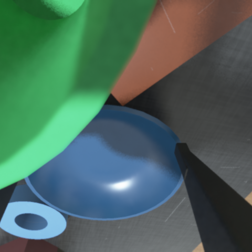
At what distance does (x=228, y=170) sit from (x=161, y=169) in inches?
2.89

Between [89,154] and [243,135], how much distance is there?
0.13 metres

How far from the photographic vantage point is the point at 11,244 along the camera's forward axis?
23.6cm

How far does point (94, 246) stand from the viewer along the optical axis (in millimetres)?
259

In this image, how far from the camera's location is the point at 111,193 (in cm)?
17.8

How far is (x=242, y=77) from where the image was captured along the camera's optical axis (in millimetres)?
133

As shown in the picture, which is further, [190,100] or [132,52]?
[190,100]

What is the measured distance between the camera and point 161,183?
162 millimetres

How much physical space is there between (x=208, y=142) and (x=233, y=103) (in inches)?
1.48

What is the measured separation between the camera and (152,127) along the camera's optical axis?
0.434 ft

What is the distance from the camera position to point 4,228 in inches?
7.41

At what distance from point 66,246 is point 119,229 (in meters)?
0.09

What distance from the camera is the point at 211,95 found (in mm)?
139

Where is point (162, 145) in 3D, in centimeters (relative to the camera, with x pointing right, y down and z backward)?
(2.8, 1.4, -14.4)

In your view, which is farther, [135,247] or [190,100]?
[135,247]

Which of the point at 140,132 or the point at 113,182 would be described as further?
the point at 113,182

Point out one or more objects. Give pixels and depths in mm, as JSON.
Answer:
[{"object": "block", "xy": [178, 38], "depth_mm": 79}, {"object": "bowl", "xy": [112, 167], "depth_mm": 169}]

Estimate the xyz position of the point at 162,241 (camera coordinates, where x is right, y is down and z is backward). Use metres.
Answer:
(0.049, 0.155, -0.260)
